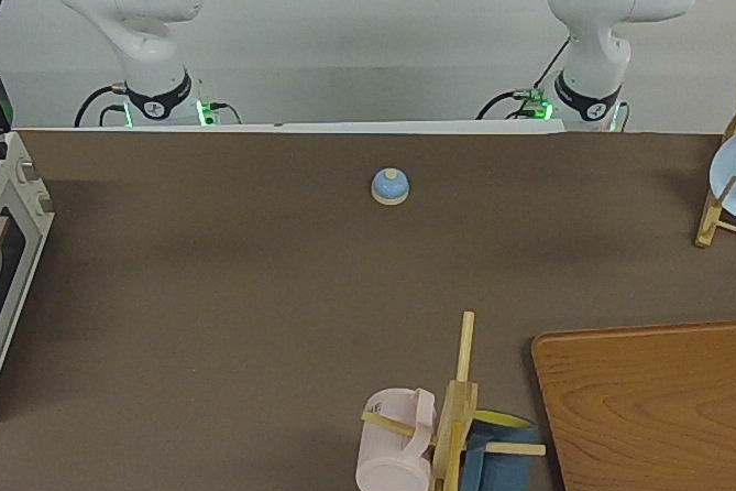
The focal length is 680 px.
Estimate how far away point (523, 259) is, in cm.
108.5
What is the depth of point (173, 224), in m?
1.114
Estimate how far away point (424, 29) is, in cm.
180.0
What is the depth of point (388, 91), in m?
1.963
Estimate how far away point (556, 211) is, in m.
1.143
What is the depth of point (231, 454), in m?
0.893
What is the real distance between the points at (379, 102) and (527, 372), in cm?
122.6
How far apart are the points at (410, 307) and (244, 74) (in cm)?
113.0
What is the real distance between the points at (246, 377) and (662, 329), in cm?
61.3
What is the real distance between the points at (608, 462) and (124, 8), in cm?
101.0
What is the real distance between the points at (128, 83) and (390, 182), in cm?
54.8
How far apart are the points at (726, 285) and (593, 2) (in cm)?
50.6
